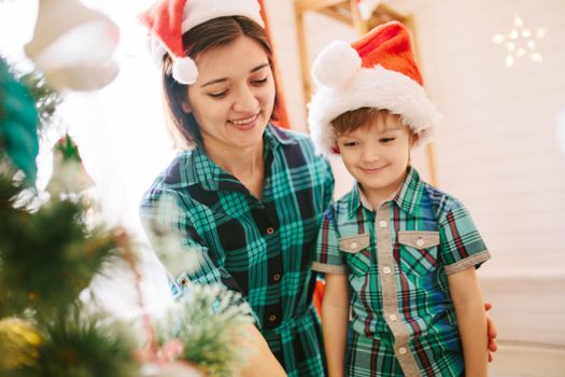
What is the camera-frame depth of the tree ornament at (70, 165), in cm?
37.5
